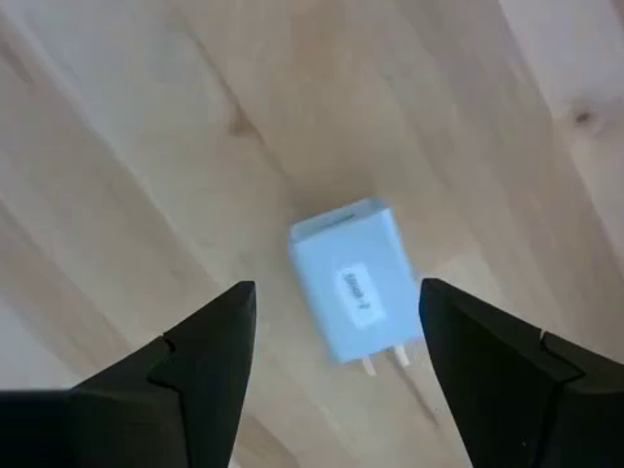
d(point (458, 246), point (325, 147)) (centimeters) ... 6.2
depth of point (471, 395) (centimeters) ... 8.1
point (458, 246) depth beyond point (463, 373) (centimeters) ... 7.6
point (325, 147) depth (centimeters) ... 14.8
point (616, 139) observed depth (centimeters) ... 15.0
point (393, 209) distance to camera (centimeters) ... 15.5
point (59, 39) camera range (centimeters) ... 13.4
